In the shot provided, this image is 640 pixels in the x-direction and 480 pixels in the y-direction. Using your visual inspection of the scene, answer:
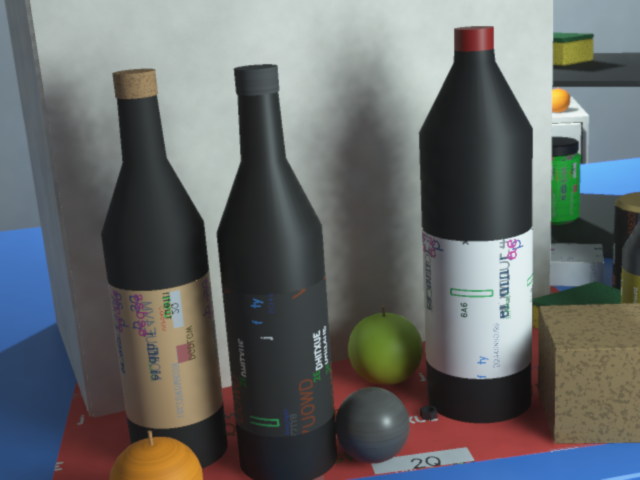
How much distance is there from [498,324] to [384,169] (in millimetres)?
197

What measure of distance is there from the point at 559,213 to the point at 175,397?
2.301 ft

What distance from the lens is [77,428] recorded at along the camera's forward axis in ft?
2.55

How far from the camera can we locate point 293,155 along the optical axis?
80.2 centimetres

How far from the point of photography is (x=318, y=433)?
67.1 cm

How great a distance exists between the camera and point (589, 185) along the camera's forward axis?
1.44 metres

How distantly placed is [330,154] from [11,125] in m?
3.32

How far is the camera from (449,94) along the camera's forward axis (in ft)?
2.26

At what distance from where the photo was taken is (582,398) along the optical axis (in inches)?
27.13

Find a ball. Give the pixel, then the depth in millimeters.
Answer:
[372, 425], 664 millimeters

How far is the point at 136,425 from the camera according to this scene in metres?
0.69

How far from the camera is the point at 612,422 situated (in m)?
0.69

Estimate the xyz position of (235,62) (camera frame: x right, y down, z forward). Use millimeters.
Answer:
(-71, -148, 761)

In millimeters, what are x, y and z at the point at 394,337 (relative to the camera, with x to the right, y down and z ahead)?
(64, 84, 789)

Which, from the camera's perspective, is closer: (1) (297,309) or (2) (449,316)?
(1) (297,309)

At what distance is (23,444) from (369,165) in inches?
15.09

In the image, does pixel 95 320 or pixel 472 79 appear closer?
pixel 472 79

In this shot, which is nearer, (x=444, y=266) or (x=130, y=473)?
(x=130, y=473)
